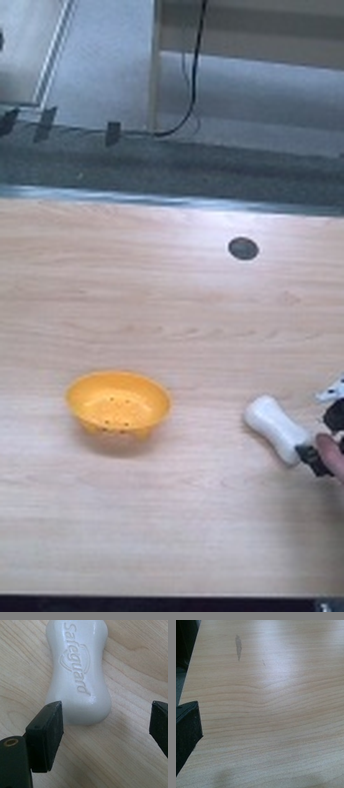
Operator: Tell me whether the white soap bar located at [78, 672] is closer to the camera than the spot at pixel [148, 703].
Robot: Yes.
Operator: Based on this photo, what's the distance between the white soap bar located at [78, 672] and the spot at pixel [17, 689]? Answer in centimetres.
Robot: 6.5
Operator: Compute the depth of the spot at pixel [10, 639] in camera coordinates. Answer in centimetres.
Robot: 14.8
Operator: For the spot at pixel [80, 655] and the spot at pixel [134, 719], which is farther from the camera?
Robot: spot at pixel [134, 719]
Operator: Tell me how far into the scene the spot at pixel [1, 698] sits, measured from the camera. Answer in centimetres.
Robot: 14.1
